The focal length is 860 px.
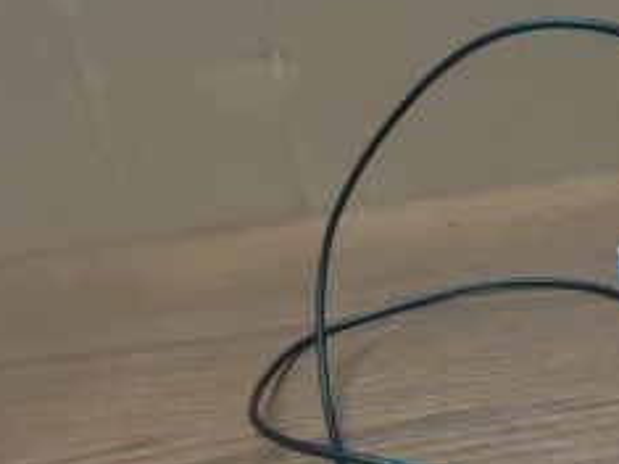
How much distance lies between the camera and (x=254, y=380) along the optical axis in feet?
1.544

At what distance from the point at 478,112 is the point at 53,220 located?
352 millimetres

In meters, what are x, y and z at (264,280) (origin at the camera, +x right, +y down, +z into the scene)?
(-0.028, 0.033, 0.577)

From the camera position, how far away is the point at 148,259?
0.658 metres

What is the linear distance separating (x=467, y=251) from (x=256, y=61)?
0.206 meters

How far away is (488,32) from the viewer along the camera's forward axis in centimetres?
57.3

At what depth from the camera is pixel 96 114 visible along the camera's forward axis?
0.664m

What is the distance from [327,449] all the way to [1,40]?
1.389 ft

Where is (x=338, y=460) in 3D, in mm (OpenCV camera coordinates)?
(14, 103, 388)

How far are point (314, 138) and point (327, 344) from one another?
20.0cm

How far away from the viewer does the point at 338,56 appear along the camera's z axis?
23.78 inches

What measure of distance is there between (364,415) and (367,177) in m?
0.259

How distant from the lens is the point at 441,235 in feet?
1.875

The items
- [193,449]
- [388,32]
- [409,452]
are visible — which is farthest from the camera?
[388,32]

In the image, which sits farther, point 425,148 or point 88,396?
point 425,148

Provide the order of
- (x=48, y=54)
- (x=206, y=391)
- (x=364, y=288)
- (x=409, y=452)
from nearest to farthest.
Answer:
(x=409, y=452)
(x=206, y=391)
(x=364, y=288)
(x=48, y=54)

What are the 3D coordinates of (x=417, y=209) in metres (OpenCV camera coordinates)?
(0.079, -0.016, 0.616)

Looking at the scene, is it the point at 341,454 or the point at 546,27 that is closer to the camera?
the point at 341,454

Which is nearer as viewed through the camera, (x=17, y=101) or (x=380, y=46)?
(x=380, y=46)

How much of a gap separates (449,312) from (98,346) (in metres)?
0.223

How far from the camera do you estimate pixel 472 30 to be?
0.575 m

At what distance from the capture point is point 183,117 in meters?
0.650

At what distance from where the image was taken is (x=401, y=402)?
42.0 centimetres
